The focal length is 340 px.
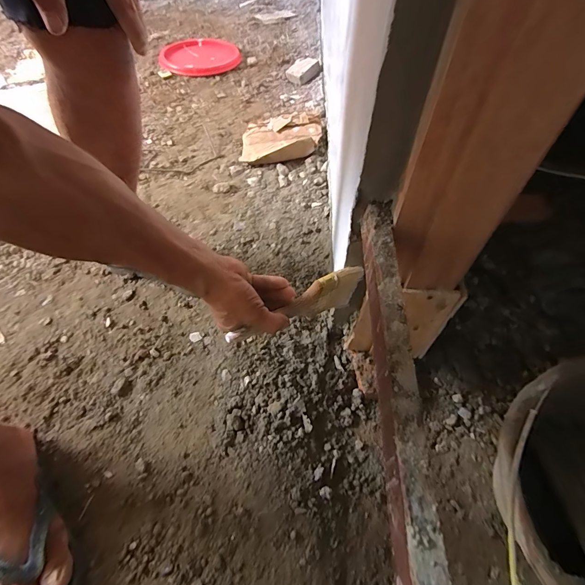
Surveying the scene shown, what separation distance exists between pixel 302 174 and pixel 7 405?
0.77m

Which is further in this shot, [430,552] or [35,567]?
[35,567]

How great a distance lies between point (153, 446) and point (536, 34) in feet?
2.06

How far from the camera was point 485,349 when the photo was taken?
604mm

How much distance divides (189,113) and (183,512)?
3.579 ft

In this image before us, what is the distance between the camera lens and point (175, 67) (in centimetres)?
123.0

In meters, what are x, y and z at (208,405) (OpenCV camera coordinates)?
(-0.139, 0.186, 0.562)

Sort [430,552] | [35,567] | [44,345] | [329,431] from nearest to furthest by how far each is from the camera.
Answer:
1. [430,552]
2. [35,567]
3. [329,431]
4. [44,345]

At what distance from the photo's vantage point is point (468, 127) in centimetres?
27.3

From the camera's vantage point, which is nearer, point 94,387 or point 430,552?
point 430,552

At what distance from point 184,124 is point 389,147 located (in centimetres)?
93.7

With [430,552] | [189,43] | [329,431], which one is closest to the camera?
[430,552]

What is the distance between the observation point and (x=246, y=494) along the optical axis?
49.2 centimetres

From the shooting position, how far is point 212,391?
0.57 metres

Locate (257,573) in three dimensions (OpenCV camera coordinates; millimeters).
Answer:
(-45, 362, 445)

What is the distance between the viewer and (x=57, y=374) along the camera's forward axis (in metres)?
0.59

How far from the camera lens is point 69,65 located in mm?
384

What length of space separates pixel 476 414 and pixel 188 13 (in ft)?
6.76

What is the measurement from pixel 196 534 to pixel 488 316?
607 millimetres

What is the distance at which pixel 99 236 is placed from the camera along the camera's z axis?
292 millimetres

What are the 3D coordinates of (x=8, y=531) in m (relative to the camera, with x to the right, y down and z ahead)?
(-0.335, 0.282, 0.405)

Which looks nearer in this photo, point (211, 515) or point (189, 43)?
point (211, 515)

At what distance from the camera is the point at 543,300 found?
0.67m
